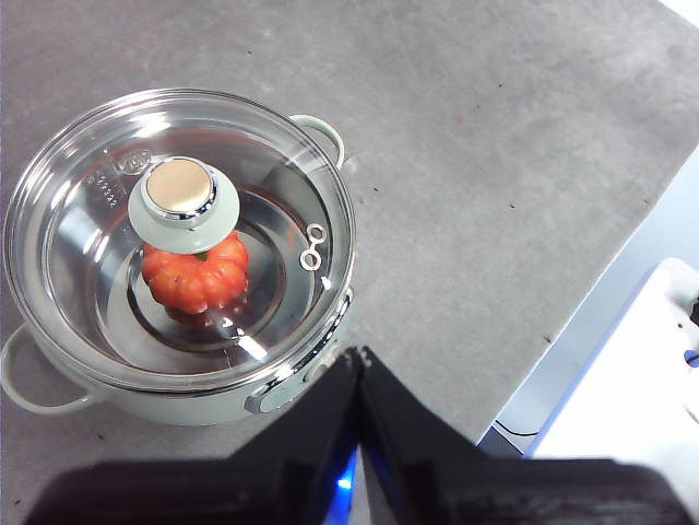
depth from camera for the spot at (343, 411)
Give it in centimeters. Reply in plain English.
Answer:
From where the picture was taken, the spot at (343, 411) is about 10.0 cm away.
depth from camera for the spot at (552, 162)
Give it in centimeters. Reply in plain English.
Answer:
From where the picture was taken, the spot at (552, 162) is about 62.8 cm away.
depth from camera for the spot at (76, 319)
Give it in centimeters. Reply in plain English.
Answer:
From where the picture was taken, the spot at (76, 319) is about 34.9 cm away.
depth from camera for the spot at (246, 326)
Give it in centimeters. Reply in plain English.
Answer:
From where the picture was taken, the spot at (246, 326) is about 45.5 cm away.
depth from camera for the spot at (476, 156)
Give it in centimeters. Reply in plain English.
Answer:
From where the picture was taken, the spot at (476, 156) is about 61.4 cm away.
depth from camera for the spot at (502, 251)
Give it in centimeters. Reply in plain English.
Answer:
From where the picture was taken, the spot at (502, 251) is about 56.4 cm away.
